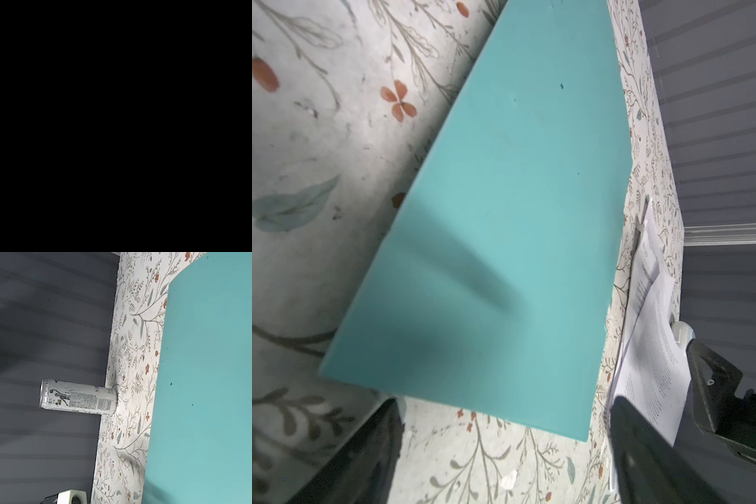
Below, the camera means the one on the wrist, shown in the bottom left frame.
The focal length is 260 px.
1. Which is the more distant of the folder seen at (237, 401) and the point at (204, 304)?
the point at (204, 304)
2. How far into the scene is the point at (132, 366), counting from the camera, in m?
0.527 metres
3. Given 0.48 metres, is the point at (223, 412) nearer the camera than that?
yes
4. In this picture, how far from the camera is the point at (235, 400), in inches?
8.6 inches
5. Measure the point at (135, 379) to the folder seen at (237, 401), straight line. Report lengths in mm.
298 millimetres
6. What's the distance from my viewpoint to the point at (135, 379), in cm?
50.4 centimetres
